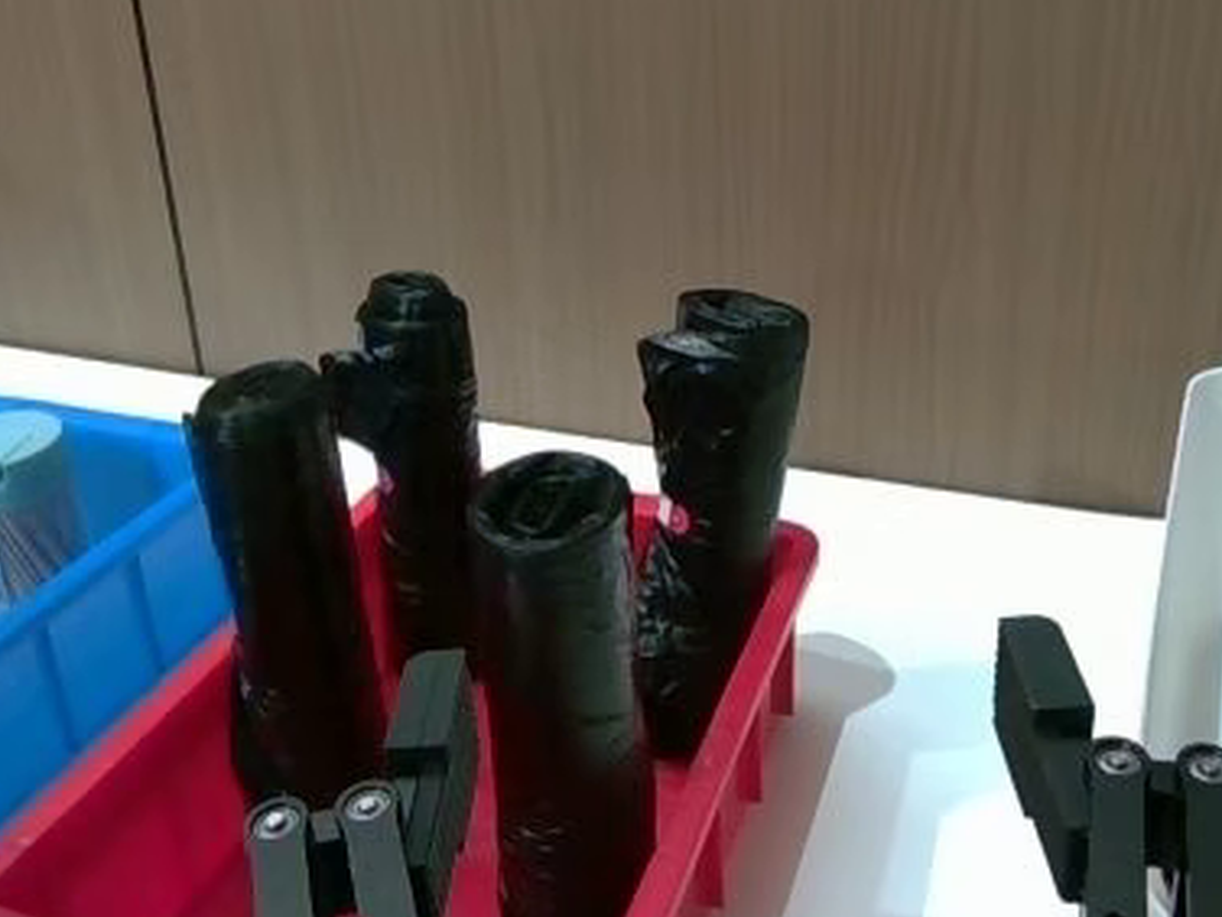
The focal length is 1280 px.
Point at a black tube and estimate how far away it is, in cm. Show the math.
Location: (303, 726)
Endpoints: (232, 593), (354, 575)
Size in the image = √((354 - 232)² + (593 - 575)²) = 123 px
Real size ≈ 3.5 cm
Distance from the camera = focal length · real size / size in the image = 1280 · 3.5 / 123 = 36.4 cm
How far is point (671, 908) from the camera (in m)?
0.319
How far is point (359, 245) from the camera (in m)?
0.697
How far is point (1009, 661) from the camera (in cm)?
15.0
